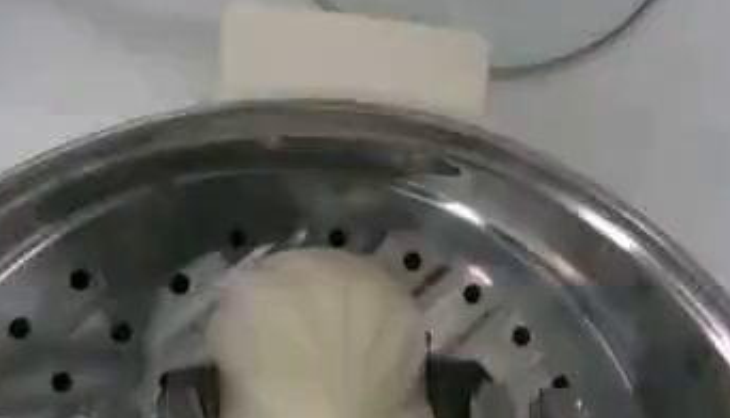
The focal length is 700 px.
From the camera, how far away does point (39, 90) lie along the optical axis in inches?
14.70

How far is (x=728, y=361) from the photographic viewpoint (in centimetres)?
18.9

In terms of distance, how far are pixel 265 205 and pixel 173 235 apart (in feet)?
0.106

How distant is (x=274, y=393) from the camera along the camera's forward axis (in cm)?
16.9

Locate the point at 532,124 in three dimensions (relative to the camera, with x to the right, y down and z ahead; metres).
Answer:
(0.097, -0.049, 0.420)

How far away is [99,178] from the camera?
17.2 cm

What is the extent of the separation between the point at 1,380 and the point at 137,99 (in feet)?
0.674

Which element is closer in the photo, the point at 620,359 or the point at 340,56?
the point at 340,56

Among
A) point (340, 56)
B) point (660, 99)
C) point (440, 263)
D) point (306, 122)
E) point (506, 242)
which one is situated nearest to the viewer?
point (306, 122)

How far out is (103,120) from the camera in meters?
0.378

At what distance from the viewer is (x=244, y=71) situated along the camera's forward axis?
18.8 cm

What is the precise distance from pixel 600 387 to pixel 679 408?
28 millimetres

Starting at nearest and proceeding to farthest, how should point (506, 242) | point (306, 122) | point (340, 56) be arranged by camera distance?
1. point (306, 122)
2. point (340, 56)
3. point (506, 242)

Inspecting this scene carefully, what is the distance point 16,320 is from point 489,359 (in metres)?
0.162

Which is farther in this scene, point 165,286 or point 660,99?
point 660,99

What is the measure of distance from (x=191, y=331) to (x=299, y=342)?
67 mm

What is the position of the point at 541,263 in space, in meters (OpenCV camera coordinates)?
(0.053, 0.017, 0.219)

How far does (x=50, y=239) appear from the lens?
21.2 centimetres

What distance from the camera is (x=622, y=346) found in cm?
22.1

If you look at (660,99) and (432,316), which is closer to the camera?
(432,316)

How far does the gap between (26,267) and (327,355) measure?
0.111 m

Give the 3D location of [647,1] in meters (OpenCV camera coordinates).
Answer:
(0.170, -0.126, 0.441)

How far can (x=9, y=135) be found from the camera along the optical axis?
0.368m
